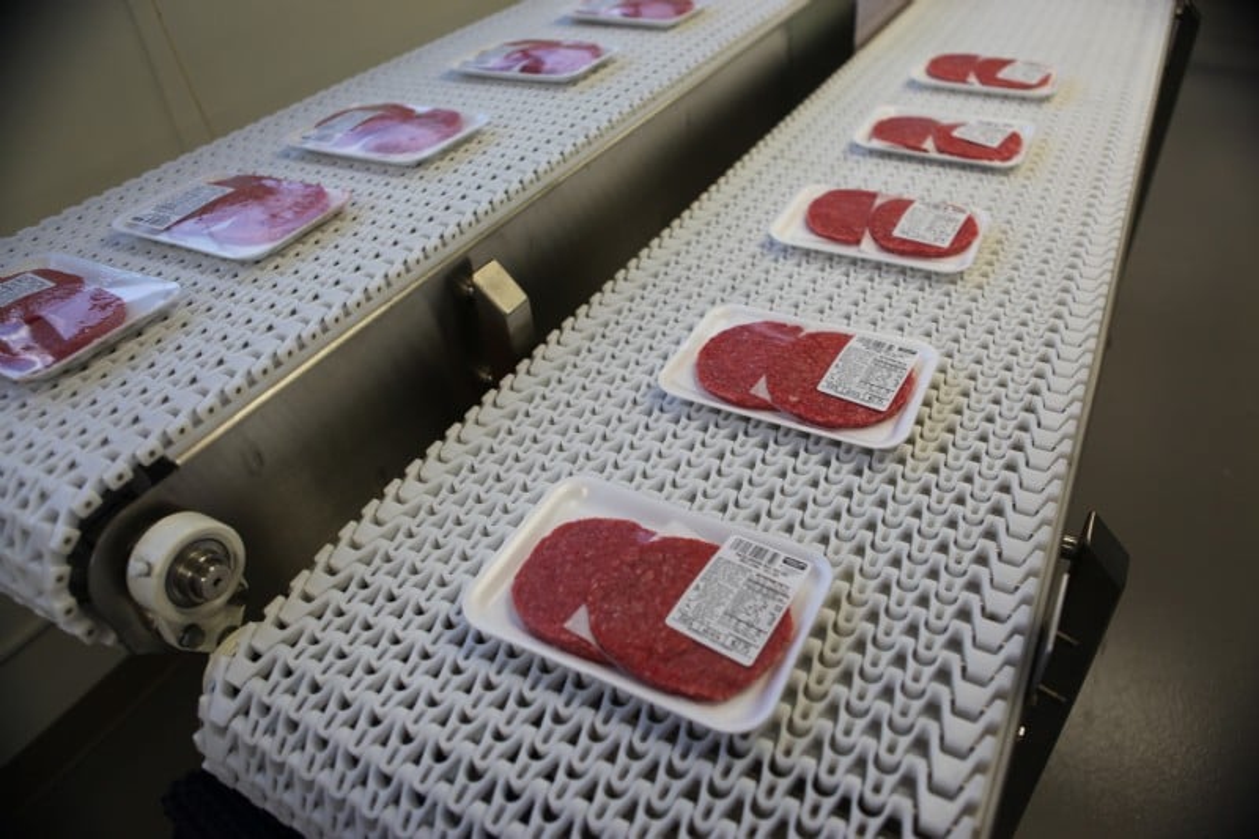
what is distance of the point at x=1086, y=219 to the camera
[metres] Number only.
0.946

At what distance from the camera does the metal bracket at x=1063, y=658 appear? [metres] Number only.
0.654

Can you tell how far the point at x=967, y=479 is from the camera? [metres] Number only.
0.675

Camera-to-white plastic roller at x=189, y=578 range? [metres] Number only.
0.605

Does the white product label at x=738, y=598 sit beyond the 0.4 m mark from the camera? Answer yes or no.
yes

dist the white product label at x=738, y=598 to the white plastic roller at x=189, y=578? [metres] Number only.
0.339

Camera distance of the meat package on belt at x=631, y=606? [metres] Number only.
0.582

